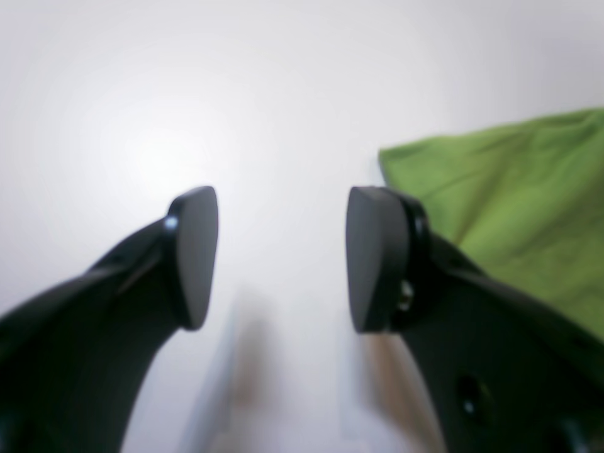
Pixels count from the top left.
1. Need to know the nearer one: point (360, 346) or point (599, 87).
point (360, 346)
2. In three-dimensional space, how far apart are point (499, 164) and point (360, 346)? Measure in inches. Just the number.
4.3
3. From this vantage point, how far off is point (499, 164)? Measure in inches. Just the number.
6.6
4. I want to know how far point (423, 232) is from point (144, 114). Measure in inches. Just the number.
5.8
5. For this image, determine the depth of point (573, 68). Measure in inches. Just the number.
7.9
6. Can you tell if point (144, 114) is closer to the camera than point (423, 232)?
no
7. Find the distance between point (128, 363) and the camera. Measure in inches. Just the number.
2.7
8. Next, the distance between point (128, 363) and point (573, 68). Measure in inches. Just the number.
10.3
